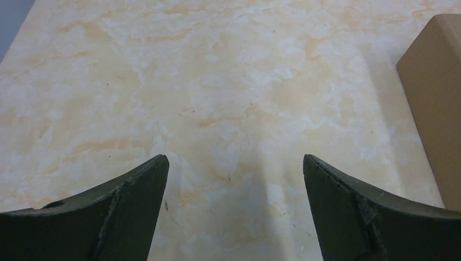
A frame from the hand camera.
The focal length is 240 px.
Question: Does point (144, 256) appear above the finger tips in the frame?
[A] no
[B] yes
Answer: [A] no

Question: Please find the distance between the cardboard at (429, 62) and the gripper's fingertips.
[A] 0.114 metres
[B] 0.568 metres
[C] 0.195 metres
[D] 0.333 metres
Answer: [C] 0.195 metres

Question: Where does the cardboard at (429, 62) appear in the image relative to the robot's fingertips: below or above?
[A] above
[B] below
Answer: [A] above

